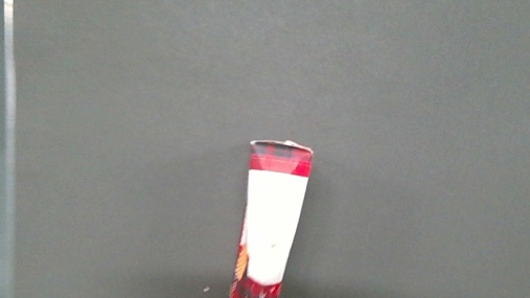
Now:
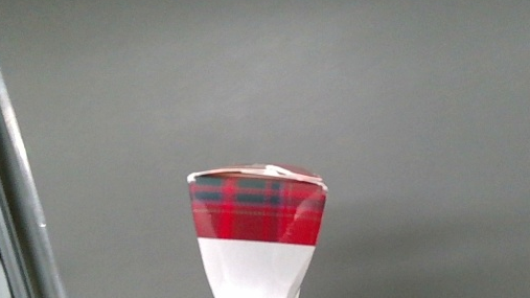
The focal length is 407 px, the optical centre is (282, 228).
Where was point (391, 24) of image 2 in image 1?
out of view
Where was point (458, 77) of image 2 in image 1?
out of view
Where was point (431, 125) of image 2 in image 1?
out of view
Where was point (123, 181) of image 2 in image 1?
out of view
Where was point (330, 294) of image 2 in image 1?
[424, 208]
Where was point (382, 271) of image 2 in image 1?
[503, 193]
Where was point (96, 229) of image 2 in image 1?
[102, 7]
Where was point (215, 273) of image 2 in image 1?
moved
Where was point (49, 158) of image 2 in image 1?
out of view
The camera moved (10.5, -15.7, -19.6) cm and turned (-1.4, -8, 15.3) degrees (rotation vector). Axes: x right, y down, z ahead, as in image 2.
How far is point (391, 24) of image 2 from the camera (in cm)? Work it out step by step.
In image 1: out of view, so can't triangulate
Depth: about 47.7 cm
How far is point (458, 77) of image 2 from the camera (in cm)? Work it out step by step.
In image 1: out of view, so can't triangulate
Depth: about 48.3 cm
